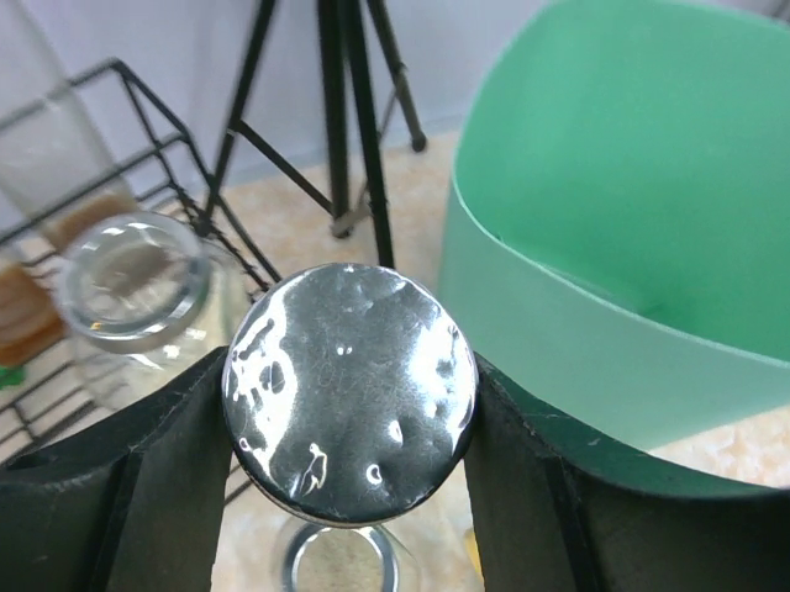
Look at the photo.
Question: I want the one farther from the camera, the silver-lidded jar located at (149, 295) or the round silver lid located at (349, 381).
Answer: the silver-lidded jar

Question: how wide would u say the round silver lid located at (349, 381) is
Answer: 5.4cm

